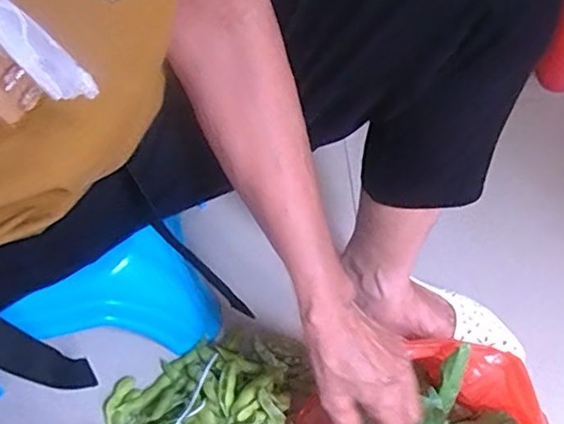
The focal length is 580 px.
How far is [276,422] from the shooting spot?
1.858 ft

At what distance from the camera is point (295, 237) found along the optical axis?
0.395m

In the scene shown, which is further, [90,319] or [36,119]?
[90,319]

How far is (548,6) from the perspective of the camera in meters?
0.335

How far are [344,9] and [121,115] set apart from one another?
152 millimetres

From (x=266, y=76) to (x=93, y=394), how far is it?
43.8cm

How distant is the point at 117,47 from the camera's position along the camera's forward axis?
29.4cm

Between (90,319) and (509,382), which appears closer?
(509,382)

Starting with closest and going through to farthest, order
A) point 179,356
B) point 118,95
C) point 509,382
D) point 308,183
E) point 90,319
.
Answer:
point 118,95
point 308,183
point 509,382
point 90,319
point 179,356

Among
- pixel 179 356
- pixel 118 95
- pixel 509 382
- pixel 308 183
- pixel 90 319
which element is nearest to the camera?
pixel 118 95

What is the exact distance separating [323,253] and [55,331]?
0.327 m

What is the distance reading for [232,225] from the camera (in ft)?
2.472

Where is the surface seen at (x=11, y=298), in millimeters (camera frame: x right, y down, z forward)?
(-198, 66, 469)

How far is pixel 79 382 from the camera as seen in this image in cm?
57.9

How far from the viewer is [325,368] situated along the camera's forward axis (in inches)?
16.08

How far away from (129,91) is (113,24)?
0.032 meters

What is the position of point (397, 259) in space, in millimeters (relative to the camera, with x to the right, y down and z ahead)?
(111, 46, 547)

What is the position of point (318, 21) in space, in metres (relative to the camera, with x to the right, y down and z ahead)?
(0.025, -0.117, 0.375)

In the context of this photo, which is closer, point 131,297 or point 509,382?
point 509,382

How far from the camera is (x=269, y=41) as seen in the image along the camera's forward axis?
373mm

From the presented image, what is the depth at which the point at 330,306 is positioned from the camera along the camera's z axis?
40.2 cm

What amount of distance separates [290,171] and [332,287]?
8.4 cm

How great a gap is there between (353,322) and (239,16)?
0.696 ft
